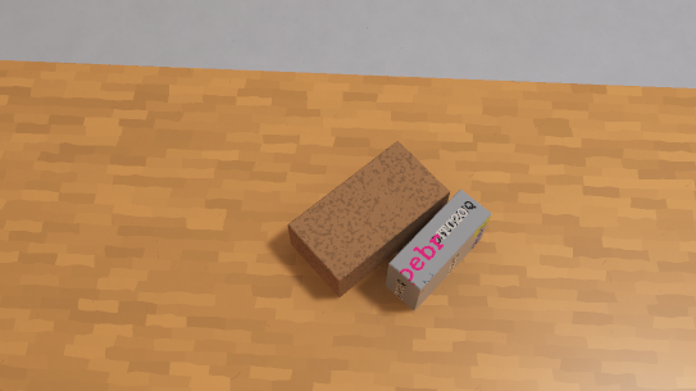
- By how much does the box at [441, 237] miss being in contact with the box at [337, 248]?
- 7 mm
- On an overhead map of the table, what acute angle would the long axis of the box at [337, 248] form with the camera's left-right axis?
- 41°
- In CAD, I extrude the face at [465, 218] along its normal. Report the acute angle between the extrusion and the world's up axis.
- 0°
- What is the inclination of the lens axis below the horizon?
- 64°
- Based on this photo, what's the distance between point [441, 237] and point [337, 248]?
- 78 mm
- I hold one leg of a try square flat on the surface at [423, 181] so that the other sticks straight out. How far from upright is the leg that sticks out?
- 0°
